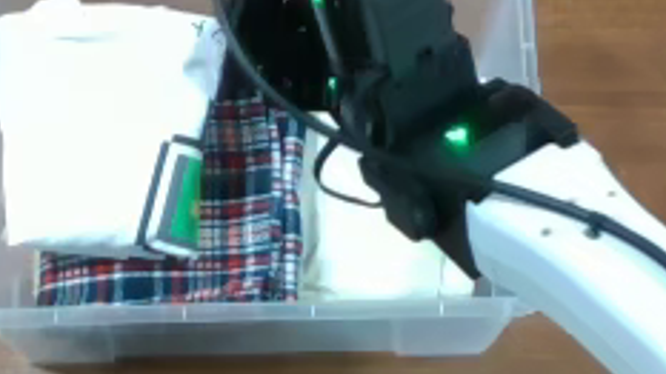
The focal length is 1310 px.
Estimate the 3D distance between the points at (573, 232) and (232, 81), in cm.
28.2
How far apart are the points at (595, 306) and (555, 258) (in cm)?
2.9
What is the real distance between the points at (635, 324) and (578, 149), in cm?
10.3
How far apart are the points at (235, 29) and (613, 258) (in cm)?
29.8
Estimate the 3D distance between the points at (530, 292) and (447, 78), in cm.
12.0
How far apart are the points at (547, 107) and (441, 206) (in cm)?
6.7
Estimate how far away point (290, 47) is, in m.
0.730
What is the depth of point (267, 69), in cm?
73.3
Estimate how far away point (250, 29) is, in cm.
73.9
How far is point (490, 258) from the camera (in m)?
0.590
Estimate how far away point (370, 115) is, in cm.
65.8
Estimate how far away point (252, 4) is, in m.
0.731
